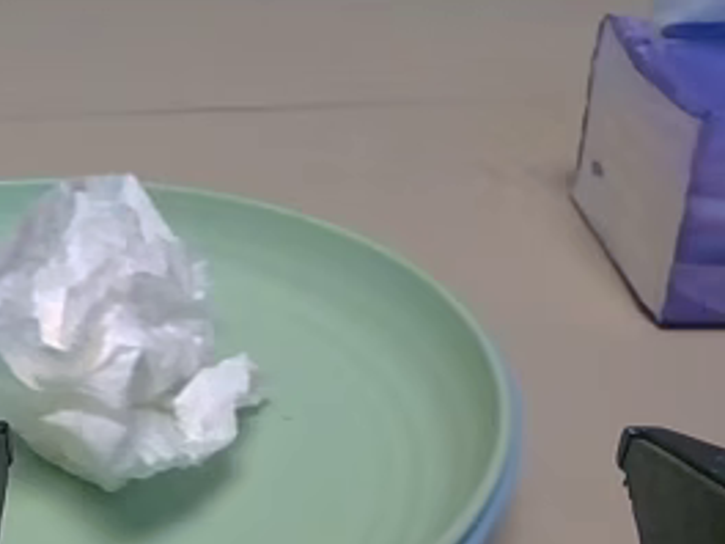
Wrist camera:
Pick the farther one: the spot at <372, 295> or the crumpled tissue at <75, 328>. the spot at <372, 295>
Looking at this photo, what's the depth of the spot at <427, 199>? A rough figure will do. 37 cm
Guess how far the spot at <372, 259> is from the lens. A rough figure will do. 27 cm
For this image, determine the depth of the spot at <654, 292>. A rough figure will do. 29 cm
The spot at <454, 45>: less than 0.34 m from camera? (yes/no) no
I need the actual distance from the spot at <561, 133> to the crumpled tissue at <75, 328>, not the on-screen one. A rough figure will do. 27 cm
